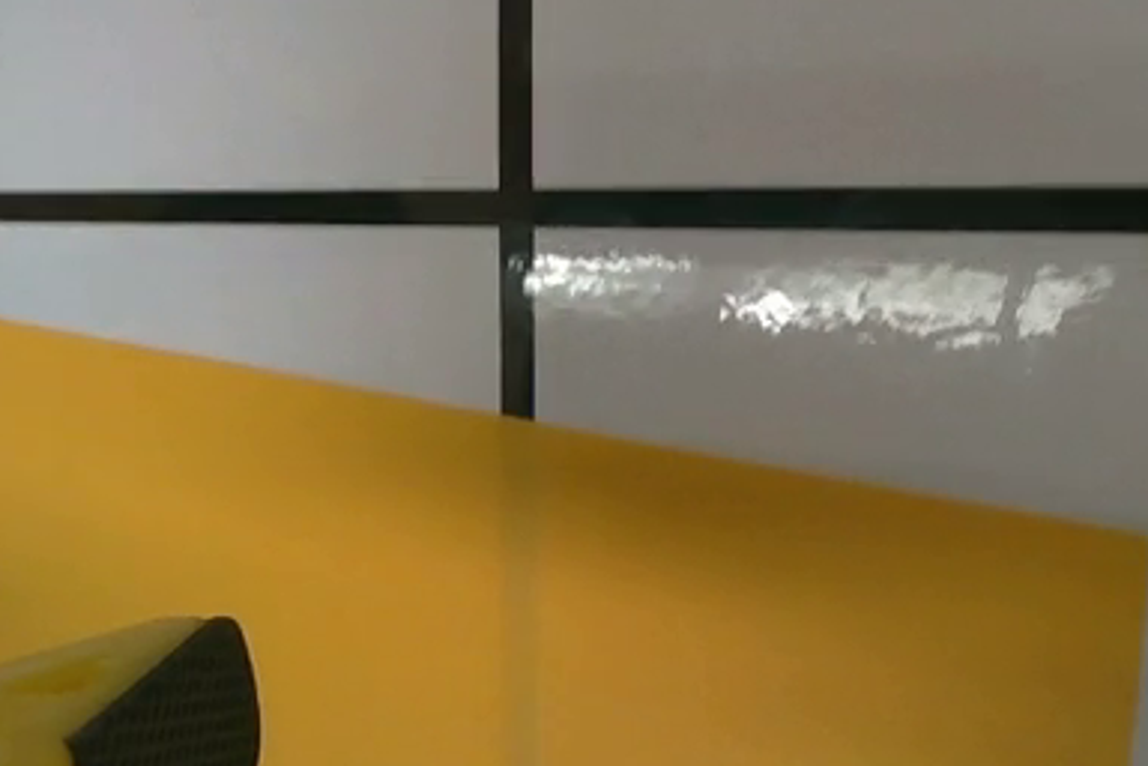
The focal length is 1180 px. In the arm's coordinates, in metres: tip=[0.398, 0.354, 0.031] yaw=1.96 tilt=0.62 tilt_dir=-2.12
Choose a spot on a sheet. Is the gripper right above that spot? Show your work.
Sheet: at (440, 671)
Spot straight below the gripper: (802, 616)
Offset right in the image ≈ -0.040 m
Offset up in the image ≈ -0.010 m
Image right, in the arm's axes = (cos(yaw), sin(yaw)) = (cos(1.96), sin(1.96)) = (-0.379, 0.925)
Image up, in the arm's axes = (-sin(yaw), cos(yaw)) = (-0.925, -0.379)
Move = offset right × image right + offset up × image up = -0.040 × (-0.379, 0.925) + (-0.010) × (-0.925, -0.379) = (0.024, -0.033) m
New position = tip + move = (0.398, 0.354) + (0.024, -0.033) = (0.422, 0.321) m
Length of the move = √(0.024² + (-0.033)²) = 0.041 m
Lined up (within 0.02 m)? 0.041 ≥ 0.02, so no
